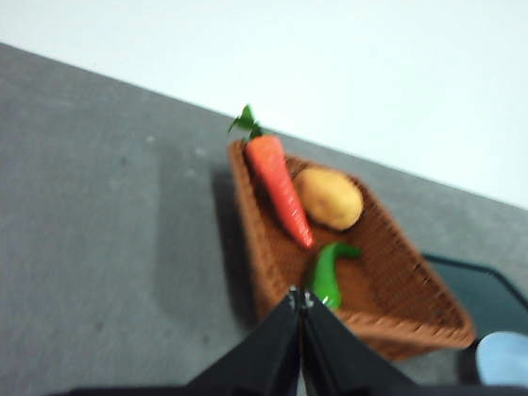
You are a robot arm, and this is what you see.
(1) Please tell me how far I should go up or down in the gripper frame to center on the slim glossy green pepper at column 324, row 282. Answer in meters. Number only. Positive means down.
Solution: 0.105
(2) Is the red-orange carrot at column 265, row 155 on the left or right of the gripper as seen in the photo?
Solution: left
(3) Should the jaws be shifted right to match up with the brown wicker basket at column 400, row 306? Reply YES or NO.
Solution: YES
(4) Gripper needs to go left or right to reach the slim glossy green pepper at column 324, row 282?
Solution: right
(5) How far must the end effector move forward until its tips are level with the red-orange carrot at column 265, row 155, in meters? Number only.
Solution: 0.352
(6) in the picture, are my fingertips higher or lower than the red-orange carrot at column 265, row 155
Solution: lower
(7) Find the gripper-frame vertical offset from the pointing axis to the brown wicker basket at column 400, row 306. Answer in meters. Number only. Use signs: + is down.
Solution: 0.155
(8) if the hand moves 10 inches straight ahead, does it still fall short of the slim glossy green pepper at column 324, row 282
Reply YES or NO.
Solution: NO
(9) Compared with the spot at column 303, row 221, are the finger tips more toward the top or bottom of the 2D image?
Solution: bottom
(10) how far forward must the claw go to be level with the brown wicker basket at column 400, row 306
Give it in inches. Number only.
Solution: 9.6
